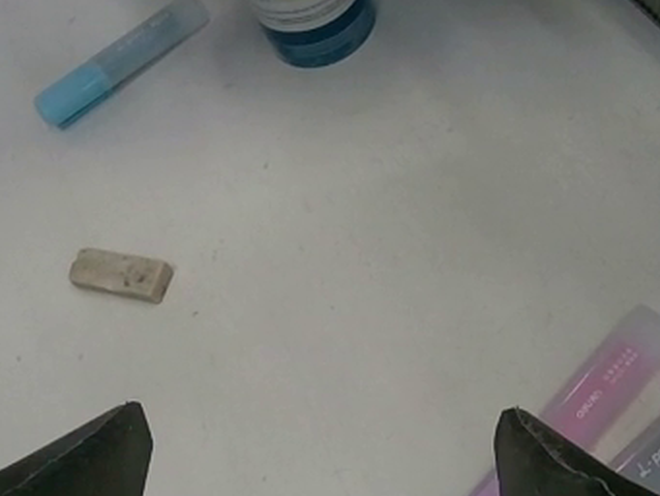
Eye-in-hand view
Question: Depth to the surface at x=266, y=128, please.
Answer: In this image, the depth of the surface at x=266, y=128 is roughly 431mm.

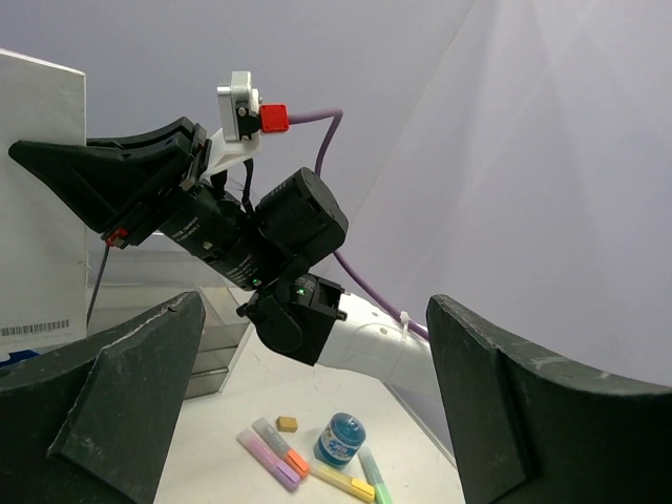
Question: Depth to the surface at x=83, y=147, please.
Answer: In this image, the depth of the surface at x=83, y=147 is roughly 289mm.

